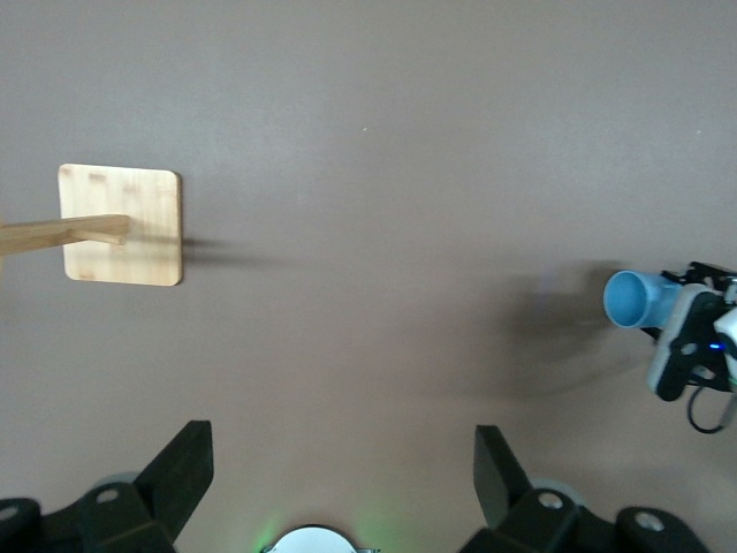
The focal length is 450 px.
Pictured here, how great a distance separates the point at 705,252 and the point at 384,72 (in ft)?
1.71

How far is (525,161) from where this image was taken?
608mm

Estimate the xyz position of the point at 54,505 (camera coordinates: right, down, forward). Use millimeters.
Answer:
(-505, 356, 704)

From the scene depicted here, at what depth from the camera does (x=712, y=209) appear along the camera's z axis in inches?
24.50

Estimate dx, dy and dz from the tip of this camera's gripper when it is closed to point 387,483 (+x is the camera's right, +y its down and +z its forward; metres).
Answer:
(0.035, 0.256, 0.536)

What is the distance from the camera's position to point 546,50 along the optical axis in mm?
580

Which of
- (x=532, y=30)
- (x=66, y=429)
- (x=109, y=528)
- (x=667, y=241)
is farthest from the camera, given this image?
(x=66, y=429)

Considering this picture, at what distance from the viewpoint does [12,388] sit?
665 mm

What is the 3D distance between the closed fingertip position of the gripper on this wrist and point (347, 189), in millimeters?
488

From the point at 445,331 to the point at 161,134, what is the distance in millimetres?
478

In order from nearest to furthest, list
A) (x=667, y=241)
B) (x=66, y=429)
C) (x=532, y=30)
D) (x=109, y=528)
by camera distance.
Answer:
1. (x=109, y=528)
2. (x=532, y=30)
3. (x=667, y=241)
4. (x=66, y=429)

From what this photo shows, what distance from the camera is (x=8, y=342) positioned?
65.2 centimetres

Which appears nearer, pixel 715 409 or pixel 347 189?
pixel 347 189

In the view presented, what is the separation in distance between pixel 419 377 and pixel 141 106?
1.770 feet

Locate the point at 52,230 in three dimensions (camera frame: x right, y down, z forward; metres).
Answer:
(-0.334, -0.053, 0.462)

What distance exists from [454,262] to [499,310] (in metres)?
0.10

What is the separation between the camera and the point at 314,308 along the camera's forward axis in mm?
645

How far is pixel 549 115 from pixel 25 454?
3.026 feet

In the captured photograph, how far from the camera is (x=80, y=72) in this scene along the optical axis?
582 millimetres

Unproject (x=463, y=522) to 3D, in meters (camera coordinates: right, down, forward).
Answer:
(0.147, 0.388, 0.715)

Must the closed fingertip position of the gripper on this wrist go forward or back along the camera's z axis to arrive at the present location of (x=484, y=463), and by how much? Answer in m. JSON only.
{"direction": "back", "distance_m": 0.027}

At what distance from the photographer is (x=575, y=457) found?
2.276ft

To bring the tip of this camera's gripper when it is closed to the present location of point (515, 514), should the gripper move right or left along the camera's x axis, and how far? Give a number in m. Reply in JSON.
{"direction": "right", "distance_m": 0.043}

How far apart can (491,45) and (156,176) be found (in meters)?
0.48

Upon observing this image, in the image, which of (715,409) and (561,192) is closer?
(561,192)

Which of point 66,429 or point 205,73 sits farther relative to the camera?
point 66,429

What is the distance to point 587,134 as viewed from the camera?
1.973 feet
